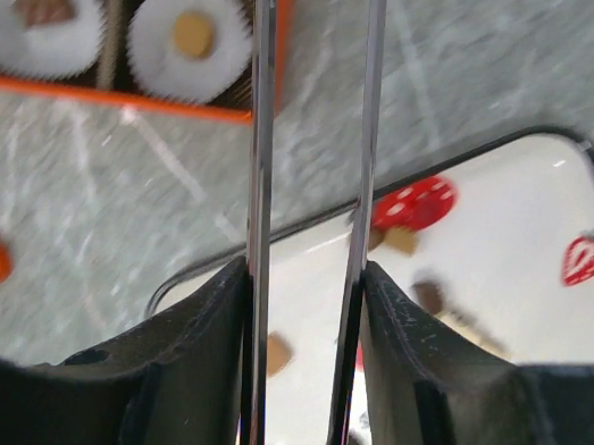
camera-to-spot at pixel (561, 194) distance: 344 mm
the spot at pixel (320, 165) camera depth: 364 mm
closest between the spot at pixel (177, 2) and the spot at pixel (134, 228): the spot at pixel (177, 2)
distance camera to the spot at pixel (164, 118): 371 mm
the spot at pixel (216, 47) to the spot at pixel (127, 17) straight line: 60 mm
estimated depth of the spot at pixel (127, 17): 329 mm
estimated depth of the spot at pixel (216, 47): 345 mm
